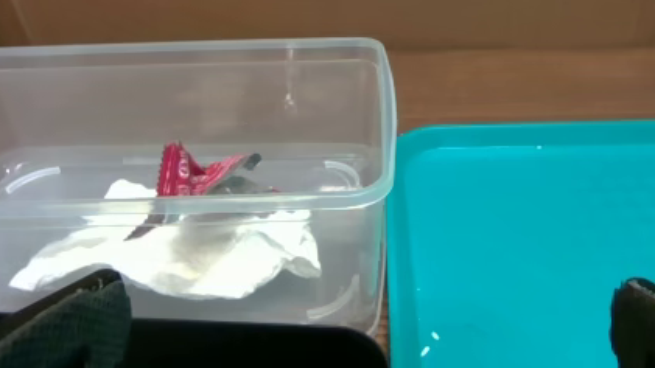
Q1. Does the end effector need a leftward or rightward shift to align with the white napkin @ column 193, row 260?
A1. left

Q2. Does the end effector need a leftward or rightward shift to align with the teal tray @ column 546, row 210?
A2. right

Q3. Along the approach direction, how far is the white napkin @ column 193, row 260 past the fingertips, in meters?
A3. 0.141 meters

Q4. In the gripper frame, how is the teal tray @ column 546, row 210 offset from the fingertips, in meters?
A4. 0.123 meters to the right, 0.143 meters down, 0.223 meters forward

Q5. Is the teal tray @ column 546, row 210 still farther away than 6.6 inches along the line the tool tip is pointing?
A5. yes

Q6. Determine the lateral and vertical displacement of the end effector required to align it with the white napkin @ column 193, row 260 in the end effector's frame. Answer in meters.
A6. 0.098 meters to the left, 0.117 meters down

